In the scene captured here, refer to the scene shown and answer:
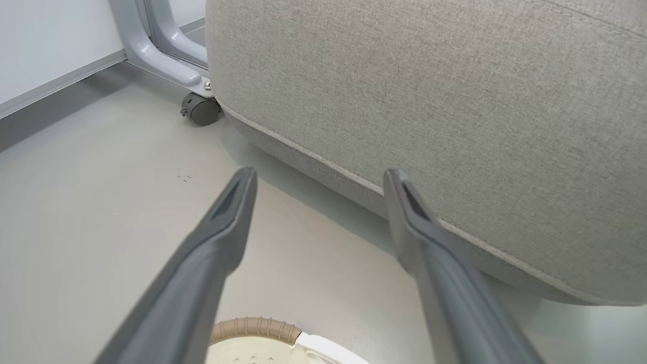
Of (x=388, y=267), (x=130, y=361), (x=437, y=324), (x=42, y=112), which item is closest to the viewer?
(x=130, y=361)

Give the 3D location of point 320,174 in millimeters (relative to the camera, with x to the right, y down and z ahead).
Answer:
(-3, -9, 397)

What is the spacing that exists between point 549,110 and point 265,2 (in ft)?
0.834

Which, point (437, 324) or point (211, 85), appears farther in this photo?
point (211, 85)

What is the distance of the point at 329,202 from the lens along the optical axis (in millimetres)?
477

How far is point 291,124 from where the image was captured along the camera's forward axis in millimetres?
356

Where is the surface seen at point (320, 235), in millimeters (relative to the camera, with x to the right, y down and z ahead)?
(-4, 73, 439)

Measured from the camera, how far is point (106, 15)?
1.566 ft

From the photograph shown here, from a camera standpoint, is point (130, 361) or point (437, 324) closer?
point (130, 361)

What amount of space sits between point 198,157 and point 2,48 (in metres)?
0.294

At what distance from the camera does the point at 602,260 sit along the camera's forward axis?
27.0 centimetres

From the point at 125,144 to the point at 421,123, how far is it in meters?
0.459

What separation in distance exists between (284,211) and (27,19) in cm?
44.2

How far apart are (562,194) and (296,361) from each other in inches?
9.36

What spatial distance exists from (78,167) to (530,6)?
22.53 inches

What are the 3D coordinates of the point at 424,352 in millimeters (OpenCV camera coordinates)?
(112, 189, 363)

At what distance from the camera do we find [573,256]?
279 millimetres

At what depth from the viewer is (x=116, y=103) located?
54.9 cm

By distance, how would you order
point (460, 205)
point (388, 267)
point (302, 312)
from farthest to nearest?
point (388, 267)
point (302, 312)
point (460, 205)

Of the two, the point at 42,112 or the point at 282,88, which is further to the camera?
the point at 42,112

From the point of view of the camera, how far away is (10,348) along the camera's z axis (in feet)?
0.979

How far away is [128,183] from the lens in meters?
0.446

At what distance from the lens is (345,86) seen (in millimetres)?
290
